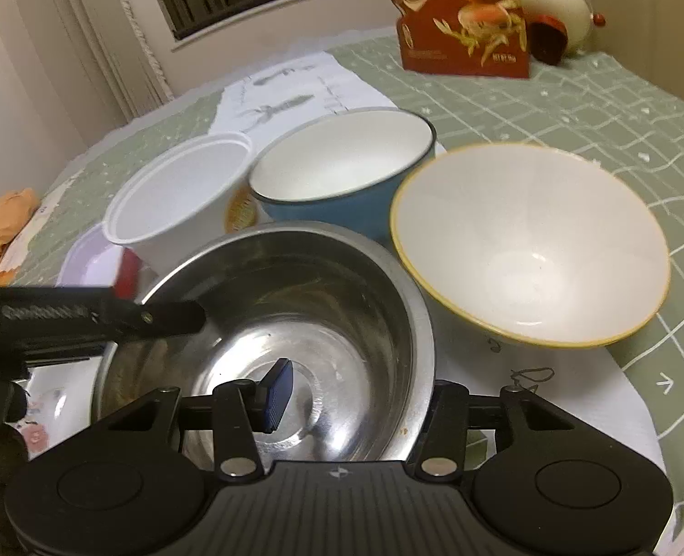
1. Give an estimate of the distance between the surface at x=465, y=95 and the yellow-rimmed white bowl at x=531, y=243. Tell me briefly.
Roughly 32.8 centimetres in a straight line.
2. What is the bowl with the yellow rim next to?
It is next to the metal bowl and the bowl with a blue outside.
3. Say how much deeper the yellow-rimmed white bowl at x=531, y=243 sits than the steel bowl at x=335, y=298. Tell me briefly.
My estimate is 3.2 centimetres.
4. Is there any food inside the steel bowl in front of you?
No, the steel bowl is empty.
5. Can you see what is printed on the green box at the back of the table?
The box at the back is red rather than green, and it has a picture of food printed on it.
